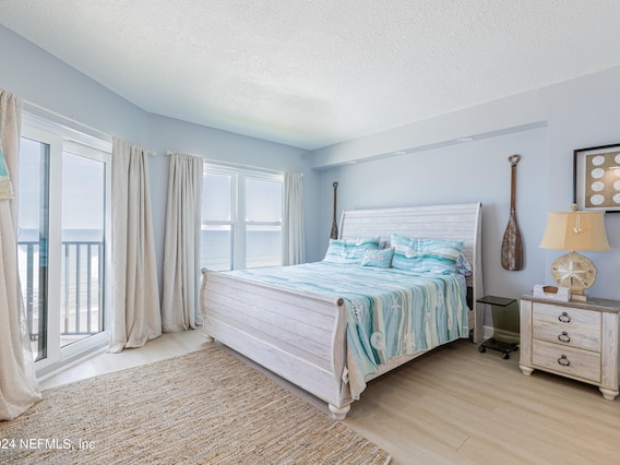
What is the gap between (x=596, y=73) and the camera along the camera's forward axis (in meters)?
2.60

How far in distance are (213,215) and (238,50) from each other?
99.3 inches

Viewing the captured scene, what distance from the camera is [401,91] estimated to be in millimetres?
3100

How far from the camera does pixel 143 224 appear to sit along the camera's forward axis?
361 centimetres

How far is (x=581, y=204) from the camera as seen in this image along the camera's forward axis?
8.72ft

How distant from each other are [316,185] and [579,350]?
430 cm

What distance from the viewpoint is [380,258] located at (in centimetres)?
380

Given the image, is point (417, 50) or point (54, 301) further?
point (54, 301)

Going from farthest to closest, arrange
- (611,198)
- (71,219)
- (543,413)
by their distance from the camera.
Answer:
(71,219), (611,198), (543,413)

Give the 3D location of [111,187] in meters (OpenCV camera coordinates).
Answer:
(-2.00, -0.46, 3.33)

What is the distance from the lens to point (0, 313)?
6.93ft

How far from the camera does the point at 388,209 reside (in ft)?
14.7

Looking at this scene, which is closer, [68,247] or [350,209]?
[68,247]

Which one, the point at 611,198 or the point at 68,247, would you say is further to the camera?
the point at 68,247

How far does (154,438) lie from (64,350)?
5.50ft

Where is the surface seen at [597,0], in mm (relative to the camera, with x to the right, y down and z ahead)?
(1708, -1376, 1805)

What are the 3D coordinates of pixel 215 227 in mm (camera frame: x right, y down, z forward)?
(-1331, -68, 4587)

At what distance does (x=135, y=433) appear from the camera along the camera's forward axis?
1966 mm

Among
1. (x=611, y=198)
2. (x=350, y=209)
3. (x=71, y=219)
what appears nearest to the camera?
(x=611, y=198)

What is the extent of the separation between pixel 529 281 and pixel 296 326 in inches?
99.9

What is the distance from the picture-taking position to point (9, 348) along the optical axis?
2135mm

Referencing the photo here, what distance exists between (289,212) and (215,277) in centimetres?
205

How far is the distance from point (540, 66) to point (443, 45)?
965 millimetres
